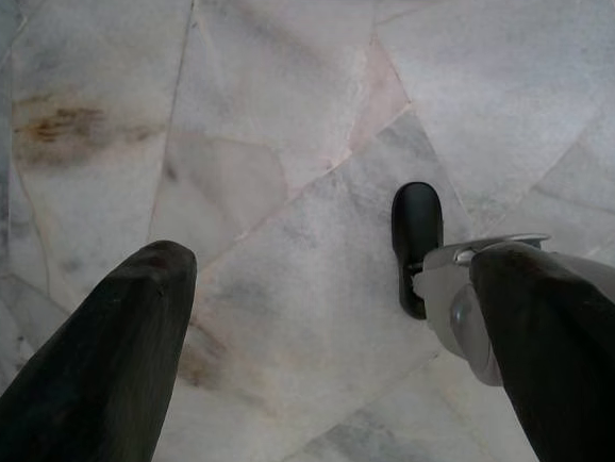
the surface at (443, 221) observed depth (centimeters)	60.7
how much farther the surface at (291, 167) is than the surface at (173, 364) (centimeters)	53.9
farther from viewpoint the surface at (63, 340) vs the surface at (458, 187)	surface at (458, 187)
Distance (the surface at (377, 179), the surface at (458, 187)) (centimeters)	11.4
